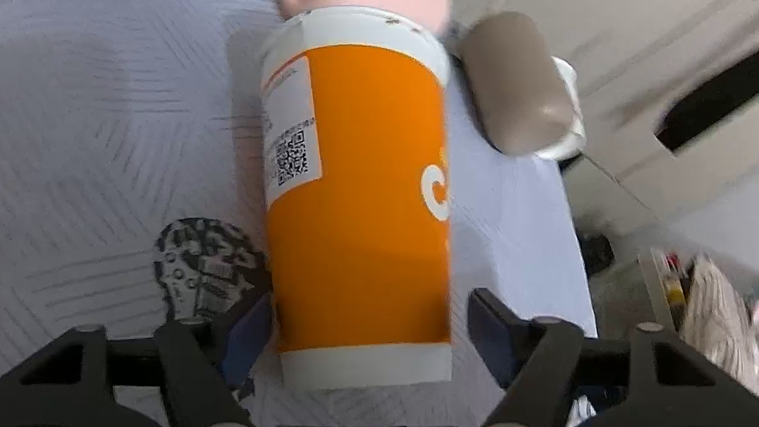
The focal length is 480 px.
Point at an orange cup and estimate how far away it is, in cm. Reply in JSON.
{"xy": [353, 85], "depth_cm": 15.3}
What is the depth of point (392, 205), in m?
0.14
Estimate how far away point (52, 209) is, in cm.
13.5
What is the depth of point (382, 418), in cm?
18.7
